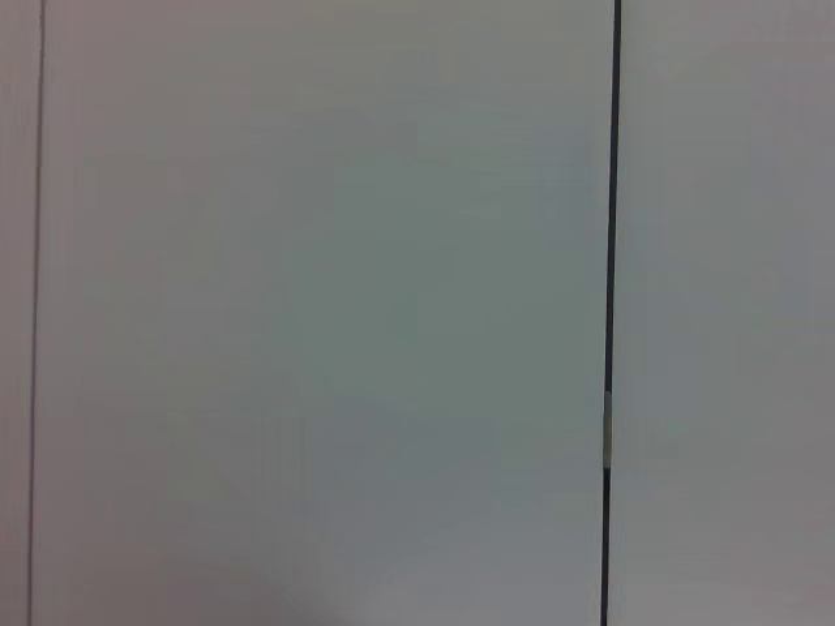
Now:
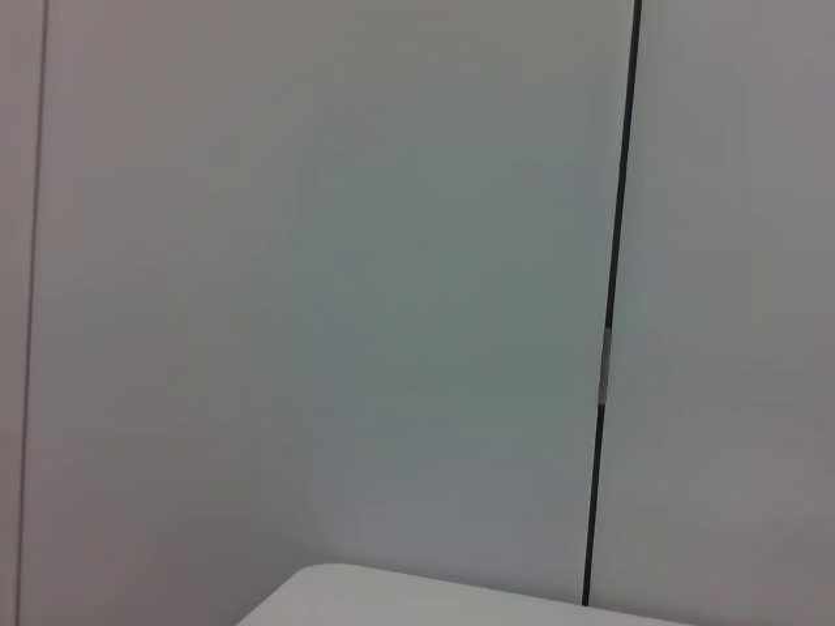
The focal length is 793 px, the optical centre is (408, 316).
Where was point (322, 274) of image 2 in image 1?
[320, 349]
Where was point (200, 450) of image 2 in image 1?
[203, 532]
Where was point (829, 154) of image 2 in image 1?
[817, 211]
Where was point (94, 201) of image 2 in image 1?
[92, 286]
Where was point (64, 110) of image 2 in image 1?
[60, 198]
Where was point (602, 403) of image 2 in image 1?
[607, 467]
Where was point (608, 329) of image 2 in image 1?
[608, 393]
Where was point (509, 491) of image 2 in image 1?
[518, 562]
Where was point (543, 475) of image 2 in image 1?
[552, 545]
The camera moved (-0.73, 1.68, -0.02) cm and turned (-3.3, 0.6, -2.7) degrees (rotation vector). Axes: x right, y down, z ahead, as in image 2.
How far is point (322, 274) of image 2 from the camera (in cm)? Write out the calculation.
Match in image 1: (320, 349)
Lens distortion: small
Corrected for the turn = (320, 349) rotated by (3.3, -0.6, 2.7) degrees = (311, 299)
Shift in y = 299 - 274 = 25 px
Pixels from centre = 299 - 316 = -17 px
Depth = (focal length * move down - pixels from centre * move ahead) / shift = (793 * 1.68 - (-17) * (-0.02)) / 25 = (1332.24 - 0.34) / 25 = 1331.9 / 25 = 53.3 cm
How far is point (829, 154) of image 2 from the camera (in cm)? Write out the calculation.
Match in image 1: (817, 211)
Lens distortion: small
Corrected for the turn = (817, 211) rotated by (3.3, -0.6, 2.7) degrees = (816, 184)
Shift in y = 184 - 154 = 30 px
Pixels from centre = 184 - 316 = -132 px
Depth = (focal length * move down - pixels from centre * move ahead) / shift = (793 * 1.68 - (-132) * (-0.02)) / 30 = (1332.24 - 2.64) / 30 = 1329.6 / 30 = 44.3 cm
